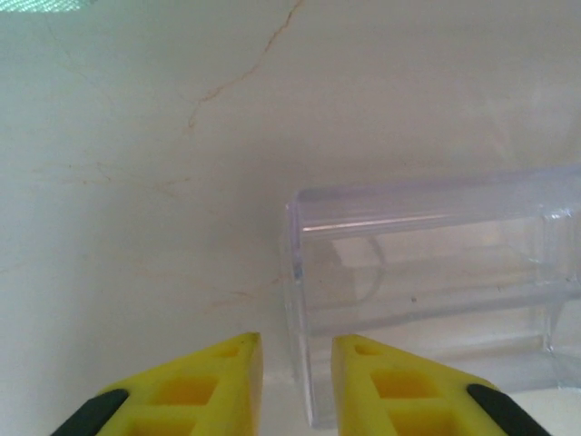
Prompt: Which is more close to camera, pixel (337,371) or pixel (227,209)?
Response: The closer one is pixel (337,371).

Prompt: Can you estimate how far pixel (337,371) is from pixel (503,105) (cm)?
Response: Best guess: 11.4cm.

Prompt: what depth is pixel (449,64) at
[cm]
Response: 12.8cm, roughly.

Prompt: I need the actual distance from pixel (227,209) to pixel (109,185), not the on-screen one. [cm]
Response: About 4.3cm.

Prompt: Measure how far pixel (47,51) and pixel (449,64) are from each other. [cm]
Response: It's about 14.0cm.

Prompt: Looking at this photo, what's the depth of pixel (47,51) (cm)?
Response: Somewhere near 11.9cm.

